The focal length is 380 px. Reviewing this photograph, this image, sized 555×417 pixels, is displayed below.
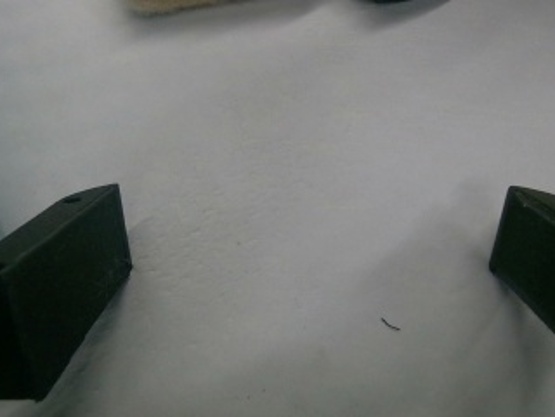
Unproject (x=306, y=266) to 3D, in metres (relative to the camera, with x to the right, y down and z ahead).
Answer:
(0.007, 0.015, 0.096)

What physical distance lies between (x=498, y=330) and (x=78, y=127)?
127 millimetres

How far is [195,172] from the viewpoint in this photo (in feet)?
0.352

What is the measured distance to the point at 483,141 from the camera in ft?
0.367

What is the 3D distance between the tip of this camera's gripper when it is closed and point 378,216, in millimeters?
18

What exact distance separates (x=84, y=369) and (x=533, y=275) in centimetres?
9.8

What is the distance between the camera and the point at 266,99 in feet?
0.385

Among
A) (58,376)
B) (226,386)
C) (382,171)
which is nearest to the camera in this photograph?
(58,376)

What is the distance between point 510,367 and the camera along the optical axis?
0.086 m

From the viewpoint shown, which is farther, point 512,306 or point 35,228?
point 512,306

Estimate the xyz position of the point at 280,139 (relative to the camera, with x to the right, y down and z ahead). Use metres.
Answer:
(0.001, -0.020, 0.112)

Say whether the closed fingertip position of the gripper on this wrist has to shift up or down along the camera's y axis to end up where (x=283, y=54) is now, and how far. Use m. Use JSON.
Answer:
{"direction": "up", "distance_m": 0.053}

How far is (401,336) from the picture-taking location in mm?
89

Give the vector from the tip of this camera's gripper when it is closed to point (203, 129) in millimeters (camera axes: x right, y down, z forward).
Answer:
(-35, -26, 2)

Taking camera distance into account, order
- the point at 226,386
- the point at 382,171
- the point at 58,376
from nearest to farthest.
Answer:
the point at 58,376, the point at 226,386, the point at 382,171

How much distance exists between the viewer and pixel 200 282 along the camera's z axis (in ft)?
0.312

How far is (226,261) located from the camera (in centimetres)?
9.7

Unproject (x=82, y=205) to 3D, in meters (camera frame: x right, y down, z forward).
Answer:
(-0.038, -0.001, 0.075)

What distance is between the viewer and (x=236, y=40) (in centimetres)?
12.7

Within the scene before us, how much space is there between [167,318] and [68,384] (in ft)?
0.083

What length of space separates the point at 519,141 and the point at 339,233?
0.064 m

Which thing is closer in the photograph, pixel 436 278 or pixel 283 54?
pixel 436 278

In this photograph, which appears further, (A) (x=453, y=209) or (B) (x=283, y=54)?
(B) (x=283, y=54)

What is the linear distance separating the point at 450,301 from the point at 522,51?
0.308ft

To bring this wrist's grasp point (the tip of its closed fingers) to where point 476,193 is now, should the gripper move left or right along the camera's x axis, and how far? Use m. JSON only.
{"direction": "right", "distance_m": 0.044}

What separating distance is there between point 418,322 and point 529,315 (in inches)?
1.11

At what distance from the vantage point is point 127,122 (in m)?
0.114
